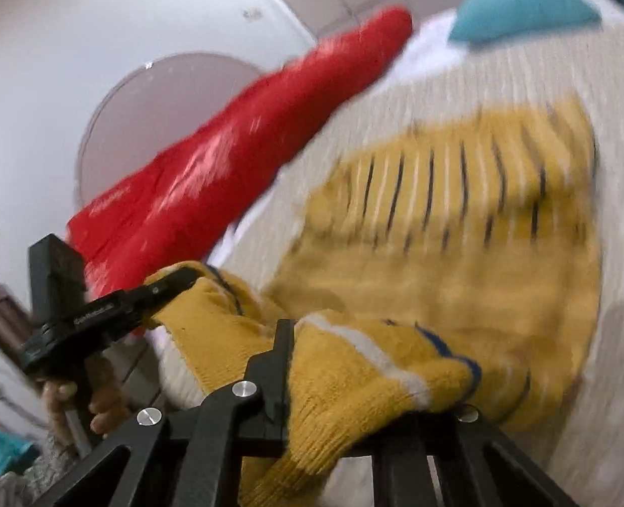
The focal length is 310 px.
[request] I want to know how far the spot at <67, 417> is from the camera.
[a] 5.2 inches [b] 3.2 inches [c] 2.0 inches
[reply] a
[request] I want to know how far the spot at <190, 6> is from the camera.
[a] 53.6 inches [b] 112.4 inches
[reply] a
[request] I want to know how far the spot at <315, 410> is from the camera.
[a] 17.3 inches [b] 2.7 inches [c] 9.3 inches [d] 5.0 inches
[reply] b
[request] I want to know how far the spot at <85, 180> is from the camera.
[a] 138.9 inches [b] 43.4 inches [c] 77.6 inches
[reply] b
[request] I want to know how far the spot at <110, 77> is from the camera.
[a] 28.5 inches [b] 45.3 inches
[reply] b
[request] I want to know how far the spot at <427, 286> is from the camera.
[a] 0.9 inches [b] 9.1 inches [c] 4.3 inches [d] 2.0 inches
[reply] b
